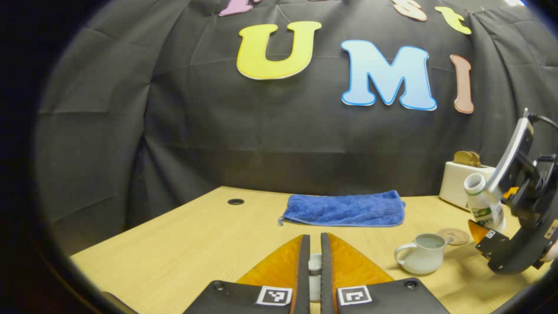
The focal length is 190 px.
How far away from the viewer does the point at column 155, row 130 sit?
(A) 488 mm (B) 1045 mm (C) 714 mm (D) 333 mm
Answer: C
I want to know how far the point at column 449, row 187 is from the camera.
(A) 499 mm (B) 245 mm
Answer: A
How much more depth does the point at column 171, row 94 have than the coaster at column 456, row 235?
(A) 136 mm (B) 198 mm (C) 288 mm (D) 420 mm
Answer: D
